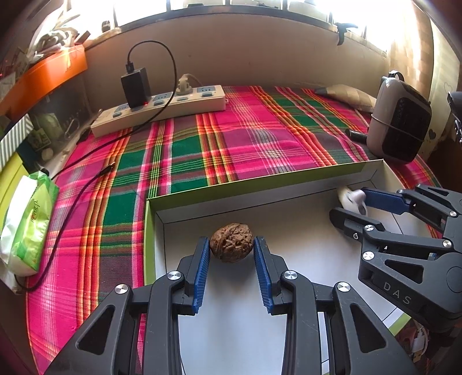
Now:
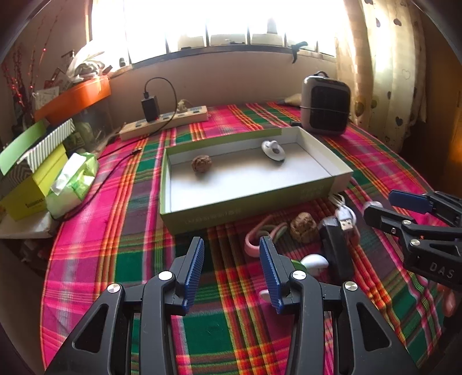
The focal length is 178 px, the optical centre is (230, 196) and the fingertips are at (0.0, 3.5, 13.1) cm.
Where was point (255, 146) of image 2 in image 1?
[320, 190]
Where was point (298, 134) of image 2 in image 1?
[378, 170]
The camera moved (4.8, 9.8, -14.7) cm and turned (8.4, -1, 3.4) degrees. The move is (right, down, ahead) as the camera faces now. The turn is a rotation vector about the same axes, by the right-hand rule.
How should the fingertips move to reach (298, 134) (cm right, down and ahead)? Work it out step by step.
In image 1: (378, 170)
Lens distortion: too large to triangulate
Estimated depth ≈ 30.2 cm
Right of the camera ≈ 12.6 cm
Down from the camera ≈ -11.6 cm
Offset = (right, down, depth) - fingertips = (12.6, -11.6, 30.2) - (0.0, 3.5, 13.1) = (12.6, -15.1, 17.1) cm
Between the fingers? no
